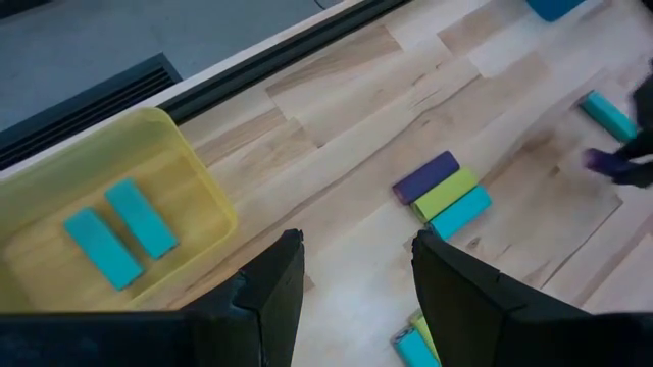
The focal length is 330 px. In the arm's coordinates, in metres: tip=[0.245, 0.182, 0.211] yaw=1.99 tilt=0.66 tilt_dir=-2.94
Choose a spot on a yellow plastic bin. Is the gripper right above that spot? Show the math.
Yellow plastic bin: at (194, 204)
Going straight down, the gripper lands at: (302, 272)
Offset right in the picture: about -0.106 m
Offset up in the picture: about 0.062 m
Picture right, in the arm's axes = (cos(yaw), sin(yaw)) = (cos(1.99), sin(1.99)) = (-0.407, 0.913)
Picture up, in the arm's axes = (-sin(yaw), cos(yaw)) = (-0.913, -0.407)
Move = offset right * picture right + offset up * picture up = -0.106 * (-0.407, 0.913) + 0.062 * (-0.913, -0.407) = (-0.013, -0.122) m
Target = tip + move = (0.245, 0.182) + (-0.013, -0.122) = (0.232, 0.060) m
Distance to move = sqrt((-0.013)^2 + (-0.122)^2) = 0.123 m
Lined up (within 0.02 m)? 0.123 >= 0.02, so no
